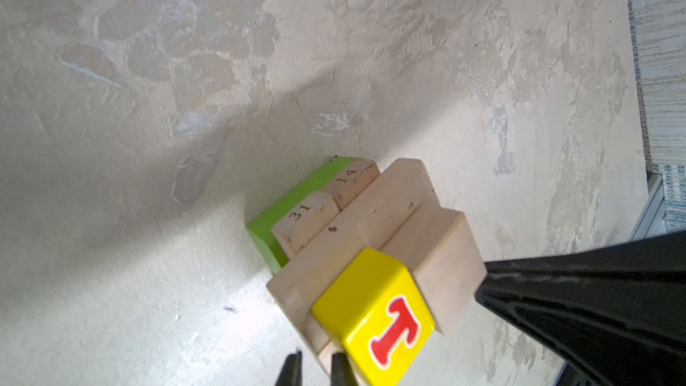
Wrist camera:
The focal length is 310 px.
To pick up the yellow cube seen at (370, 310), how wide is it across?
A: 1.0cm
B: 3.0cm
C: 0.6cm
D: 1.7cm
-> B
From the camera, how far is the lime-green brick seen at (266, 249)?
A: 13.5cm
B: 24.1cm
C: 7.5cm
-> A
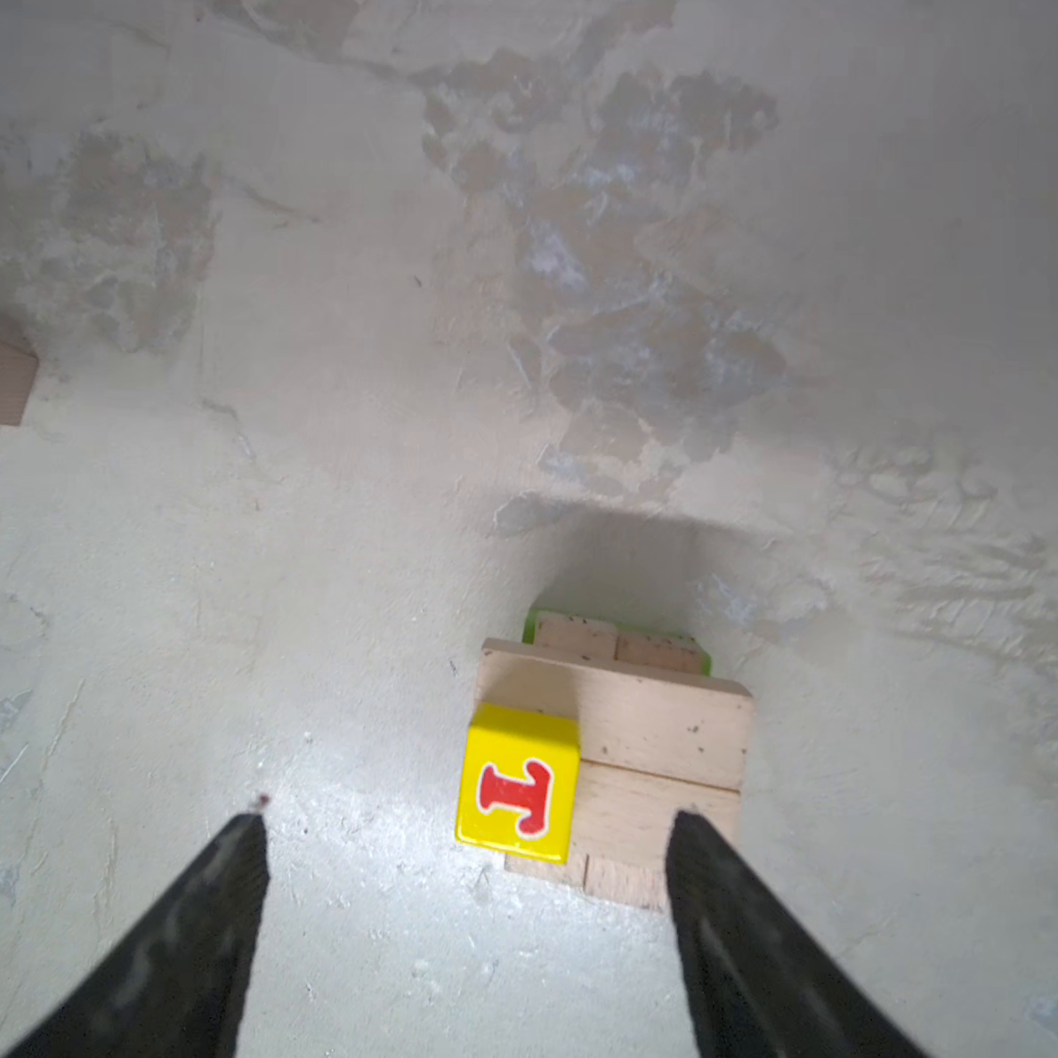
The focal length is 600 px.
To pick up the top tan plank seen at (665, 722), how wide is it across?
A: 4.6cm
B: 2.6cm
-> B
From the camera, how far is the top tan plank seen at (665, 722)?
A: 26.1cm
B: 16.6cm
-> B
